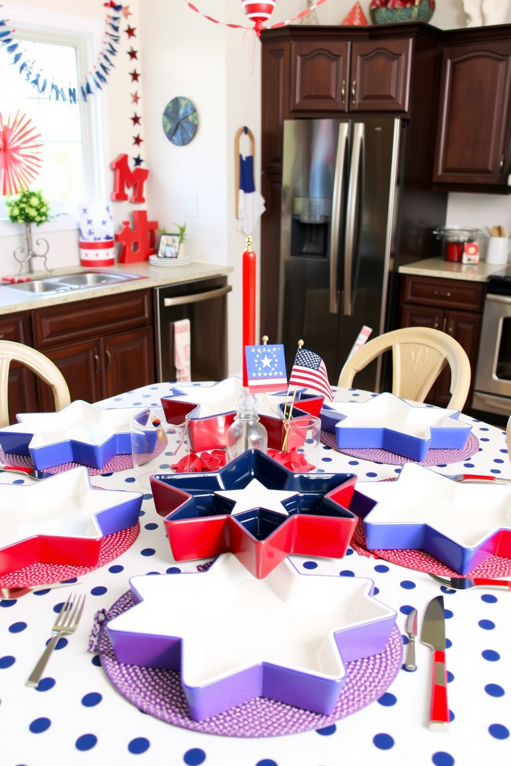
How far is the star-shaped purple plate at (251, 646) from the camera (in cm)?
88.6
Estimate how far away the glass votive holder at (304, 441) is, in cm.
136.7
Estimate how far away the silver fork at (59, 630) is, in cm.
92.3
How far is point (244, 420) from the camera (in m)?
1.310
